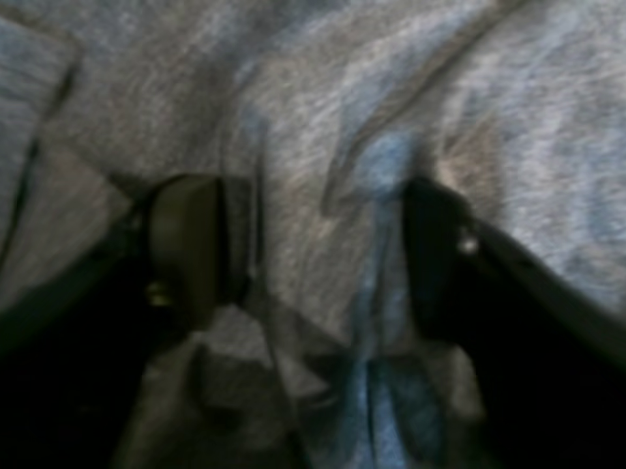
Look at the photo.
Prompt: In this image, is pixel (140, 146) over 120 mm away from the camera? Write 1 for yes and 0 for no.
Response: 0

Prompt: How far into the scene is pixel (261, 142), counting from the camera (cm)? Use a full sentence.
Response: The estimated depth of pixel (261, 142) from the camera is 9.3 cm.

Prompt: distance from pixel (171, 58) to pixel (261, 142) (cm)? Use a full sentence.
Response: In the real scene, pixel (171, 58) and pixel (261, 142) are separated by 3.4 cm, point to point.

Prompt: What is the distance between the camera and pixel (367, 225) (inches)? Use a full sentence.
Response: Pixel (367, 225) lies at roughly 3.8 in from the camera.

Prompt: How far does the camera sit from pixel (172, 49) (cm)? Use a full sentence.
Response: Pixel (172, 49) has a depth from the camera of 9.6 cm.

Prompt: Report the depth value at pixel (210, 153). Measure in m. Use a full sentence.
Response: In this image, the depth of pixel (210, 153) is roughly 0.095 m.

